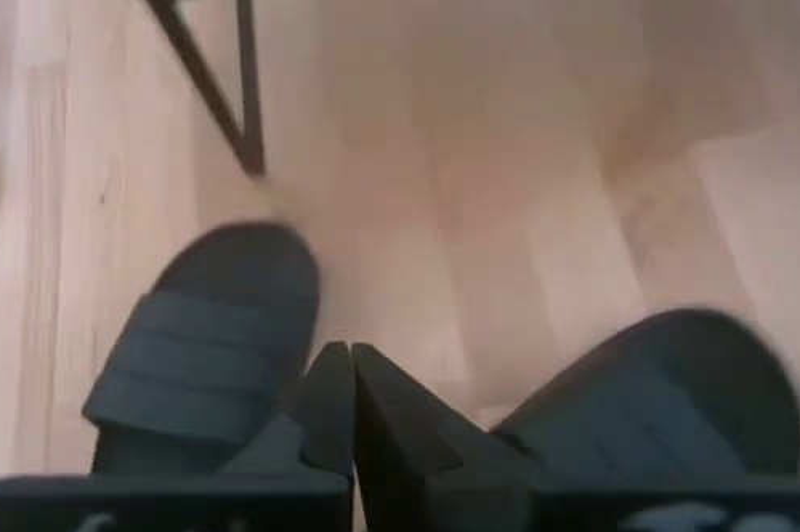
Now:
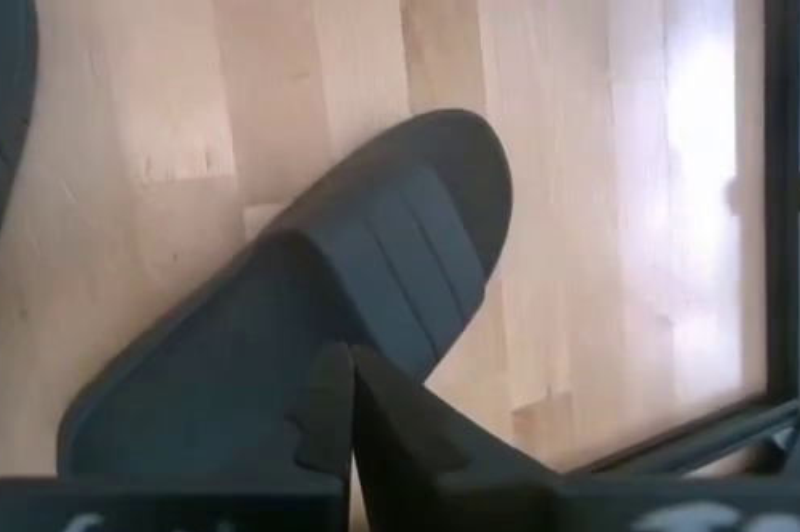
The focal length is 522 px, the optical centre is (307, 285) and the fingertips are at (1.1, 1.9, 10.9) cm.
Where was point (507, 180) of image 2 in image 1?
[787, 385]
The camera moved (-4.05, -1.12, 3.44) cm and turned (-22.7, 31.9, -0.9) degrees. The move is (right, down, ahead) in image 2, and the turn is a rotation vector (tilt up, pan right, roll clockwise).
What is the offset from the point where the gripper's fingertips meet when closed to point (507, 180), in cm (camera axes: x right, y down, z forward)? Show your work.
Match in image 1: (787, 385)
Lens distortion: small
Corrected for the turn = (787, 385) rotated by (22.7, -31.9, 0.9) degrees = (405, 175)
Shift in x = 405 - 507 = -102 px
Pixels from centre = 405 - 307 = 98 px
Depth = (focal length · move right - pixels from centre · move ahead) / shift = (522 · (-4.05) - 98 · 3.44) / (-102) = (-2114.1 - 337.12) / (-102) = -2451.22 / (-102) = 24.0 cm
Right of the camera = (x - centre x) · depth / focal length = (507 - 307) · 24.0 / 522 = 9.2 cm
Down from the camera = (y - centre y) · depth / focal length = (180 - 285) · 24.0 / 522 = -4.8 cm
From the fingertips = (right, down, depth) - fingertips = (9.2, -4.8, 24.0) - (1.1, 1.9, 10.9) = (8.1, -6.7, 13.1) cm
Between the fingers? no
